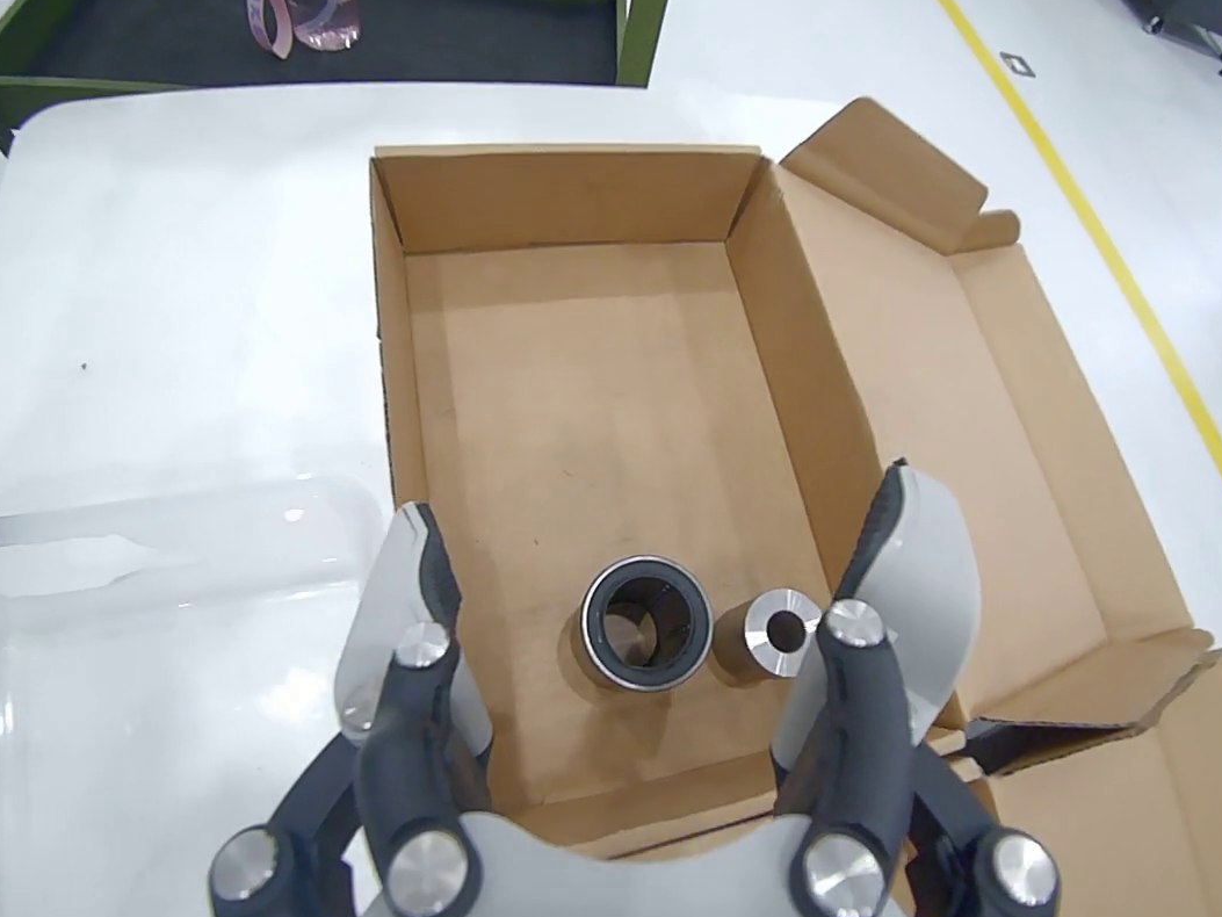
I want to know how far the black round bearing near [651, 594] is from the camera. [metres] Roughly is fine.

Approximately 0.24 m

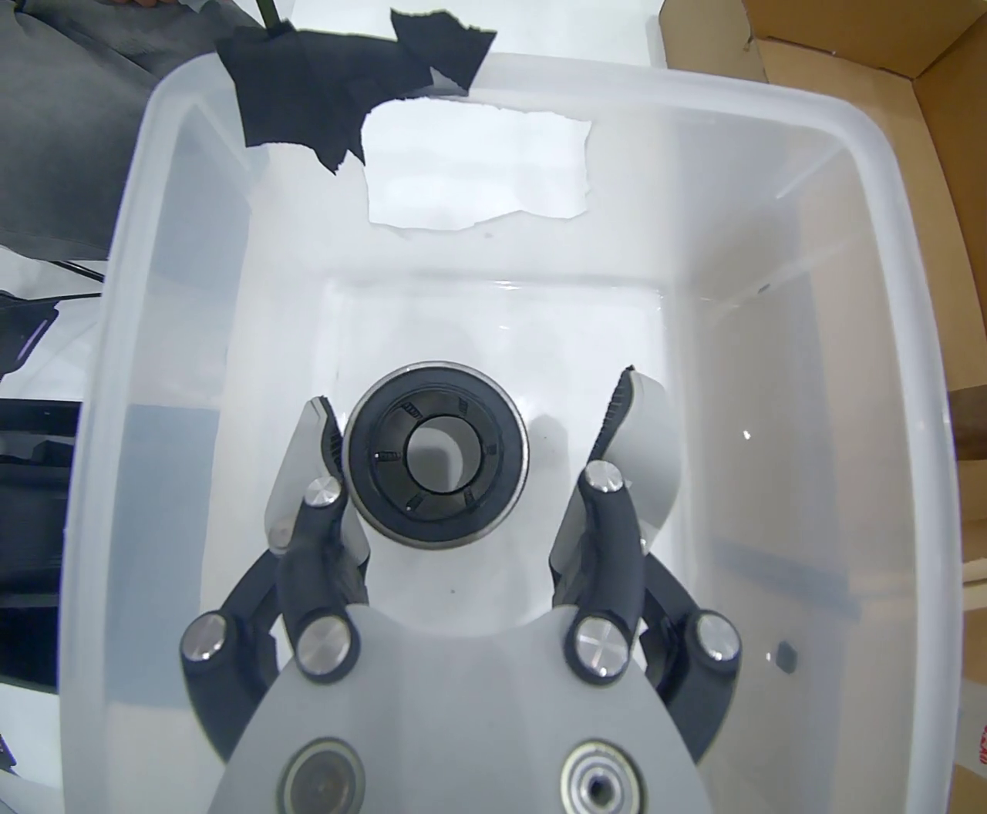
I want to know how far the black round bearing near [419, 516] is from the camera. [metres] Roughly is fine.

Approximately 0.10 m

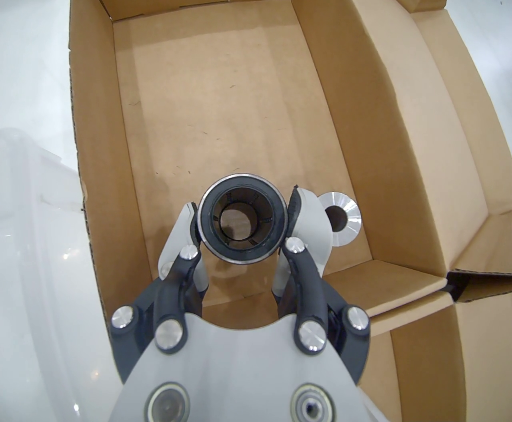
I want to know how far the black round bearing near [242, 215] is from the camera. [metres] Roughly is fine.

Approximately 0.18 m

